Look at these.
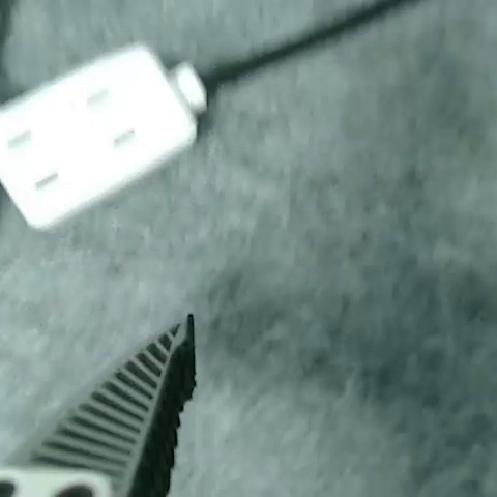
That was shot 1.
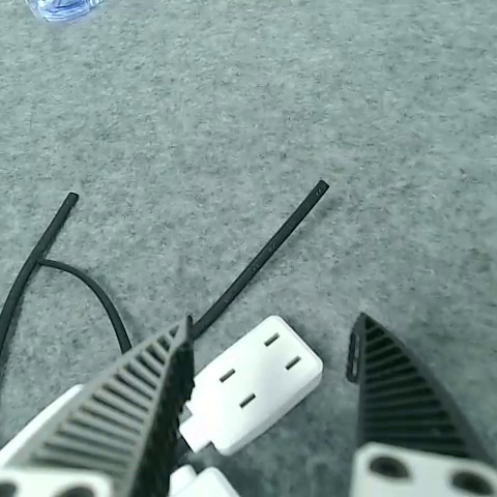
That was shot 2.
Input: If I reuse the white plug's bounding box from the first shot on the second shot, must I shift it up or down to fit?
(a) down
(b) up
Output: (a)
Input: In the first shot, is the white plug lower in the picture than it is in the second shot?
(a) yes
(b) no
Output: (b)
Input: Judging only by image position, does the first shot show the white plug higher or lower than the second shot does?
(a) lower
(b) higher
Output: (b)
